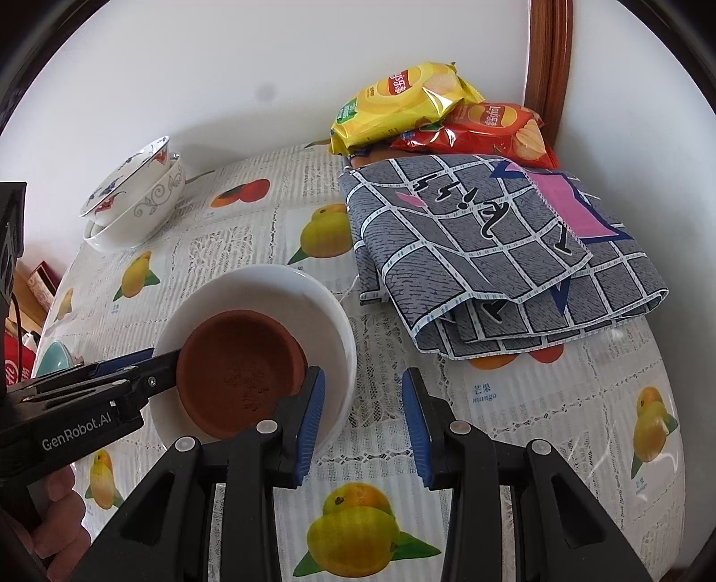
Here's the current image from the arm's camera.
Looking through the camera, the brown clay bowl seen at (242, 358) is about 14.1 centimeters away.
From where the picture was taken, the folded grey checked cloth seen at (492, 251) is about 18.0 centimeters away.
From the viewpoint of this photo, the white bowl seen at (287, 287) is 15.3 centimeters away.
